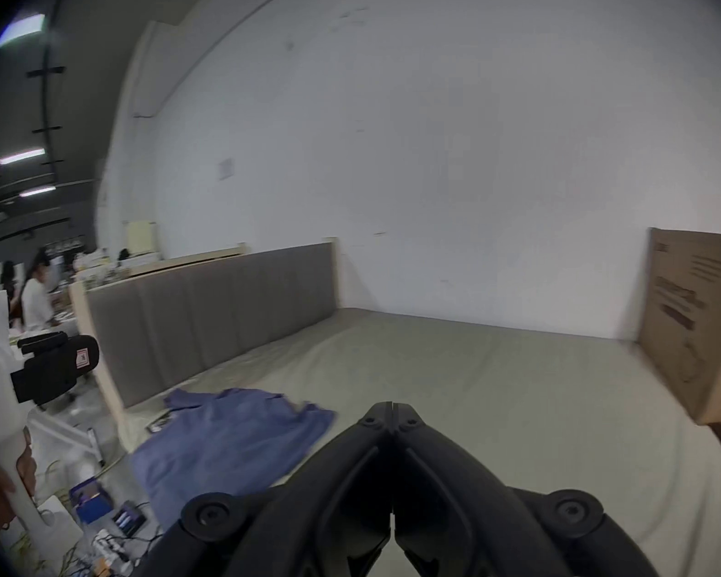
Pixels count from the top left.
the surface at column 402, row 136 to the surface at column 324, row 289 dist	84.3cm
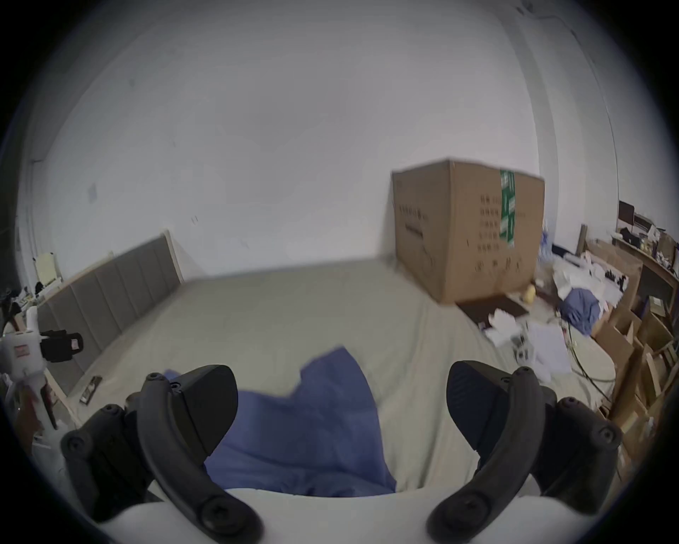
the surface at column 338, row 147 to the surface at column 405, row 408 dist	117.1cm
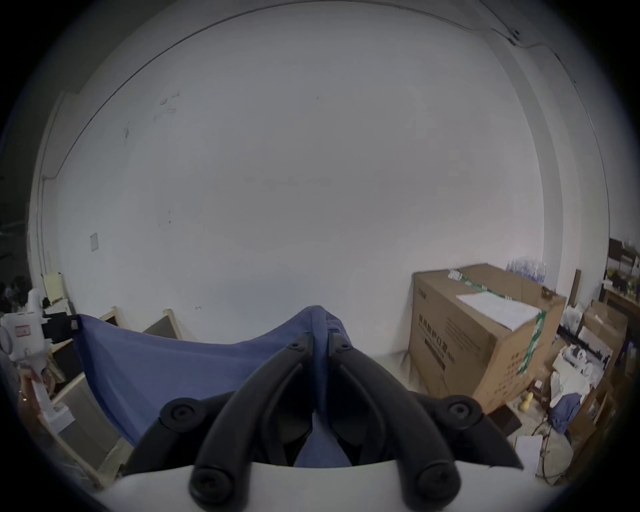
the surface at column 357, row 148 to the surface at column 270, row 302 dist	89.8cm
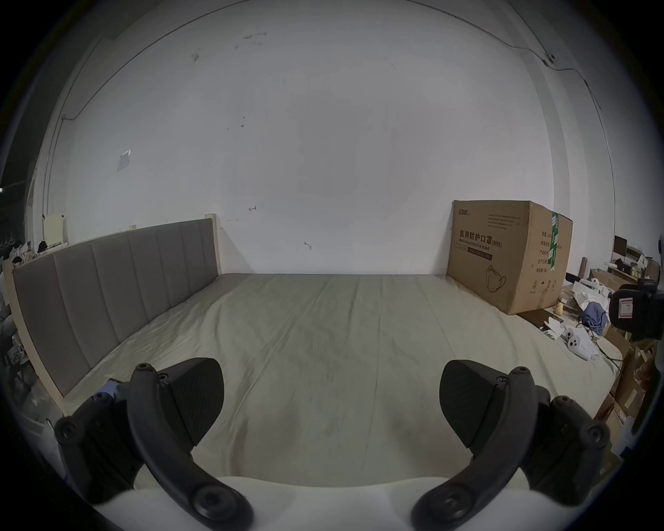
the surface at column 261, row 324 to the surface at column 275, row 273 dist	57.0cm
